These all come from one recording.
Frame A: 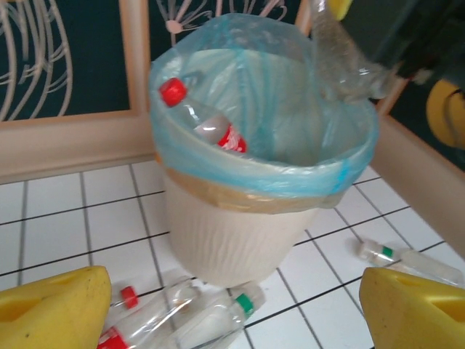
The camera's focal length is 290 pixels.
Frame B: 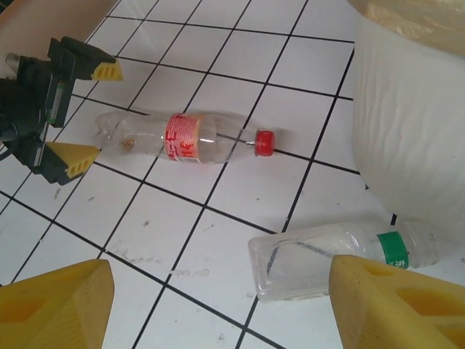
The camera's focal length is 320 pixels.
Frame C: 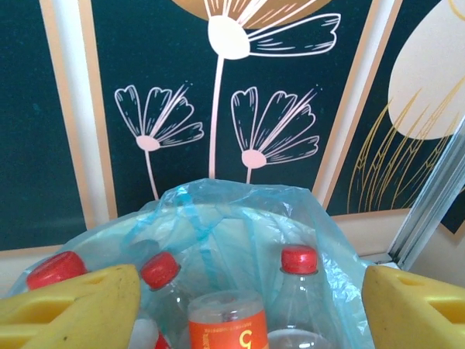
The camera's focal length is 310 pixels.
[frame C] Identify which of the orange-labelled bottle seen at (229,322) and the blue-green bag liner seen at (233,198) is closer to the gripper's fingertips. orange-labelled bottle
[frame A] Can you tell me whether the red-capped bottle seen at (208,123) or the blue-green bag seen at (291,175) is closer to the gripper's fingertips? blue-green bag
